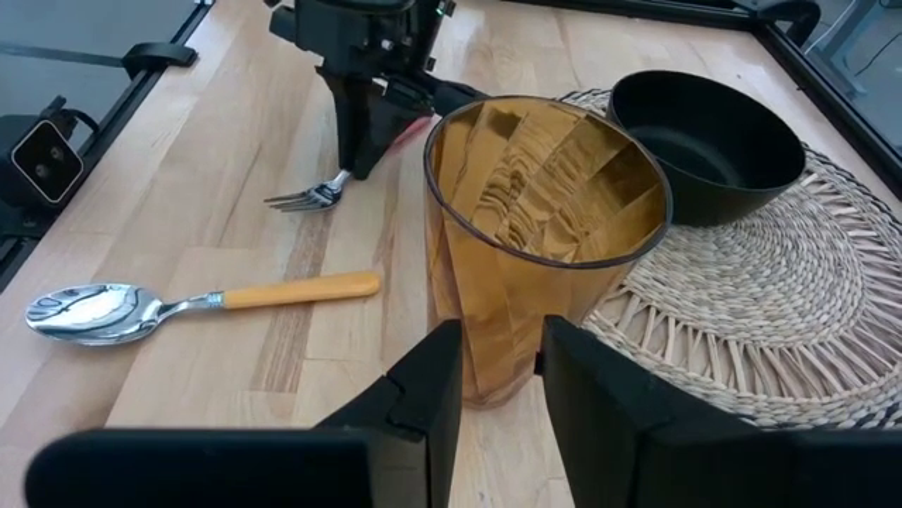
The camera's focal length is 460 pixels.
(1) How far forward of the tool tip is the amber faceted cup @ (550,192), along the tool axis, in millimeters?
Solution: 117 millimeters
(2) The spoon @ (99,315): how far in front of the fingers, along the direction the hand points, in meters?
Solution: 0.125 meters
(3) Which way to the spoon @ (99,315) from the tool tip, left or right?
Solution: left
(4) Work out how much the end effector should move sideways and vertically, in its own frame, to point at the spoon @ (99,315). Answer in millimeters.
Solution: 206 millimeters to the left / 62 millimeters down
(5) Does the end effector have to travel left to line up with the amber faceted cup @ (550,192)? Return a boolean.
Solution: false
